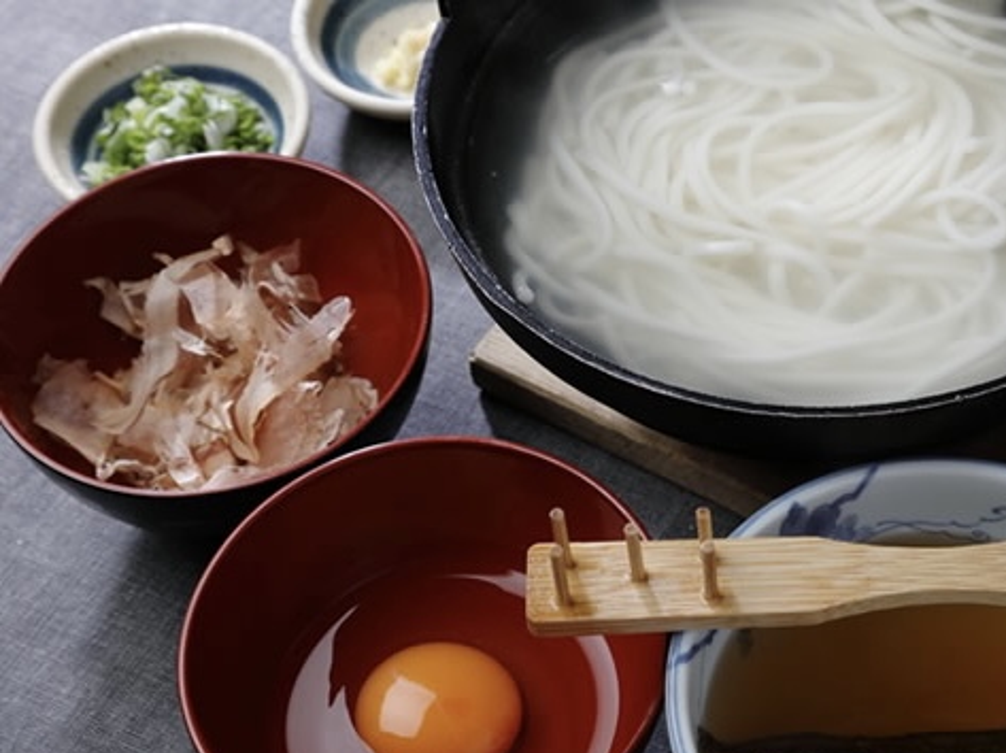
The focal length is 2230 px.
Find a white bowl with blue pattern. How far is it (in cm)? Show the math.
Position in the image: (186, 60)
Endpoints: (37, 115), (292, 64)
Size in the image = √((292 − 37)² + (115 − 64)²) = 260 px
Real size ≈ 8.2 cm
Depth = focal length × real size ÷ size in the image = 2230 × 8.2 ÷ 260 = 70.3 cm
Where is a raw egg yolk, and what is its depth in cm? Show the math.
Position in the image: (439, 713)
Endpoints: (356, 711), (522, 713)
Size in the image = √((522 − 356)² + (713 − 711)²) = 166 px
Real size ≈ 4.1 cm
Depth = focal length × real size ÷ size in the image = 2230 × 4.1 ÷ 166 = 55.1 cm
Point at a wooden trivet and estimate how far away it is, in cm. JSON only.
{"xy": [734, 469], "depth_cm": 61.0}
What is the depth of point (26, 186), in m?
0.71
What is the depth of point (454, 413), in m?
0.65
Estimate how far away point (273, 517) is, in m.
0.56
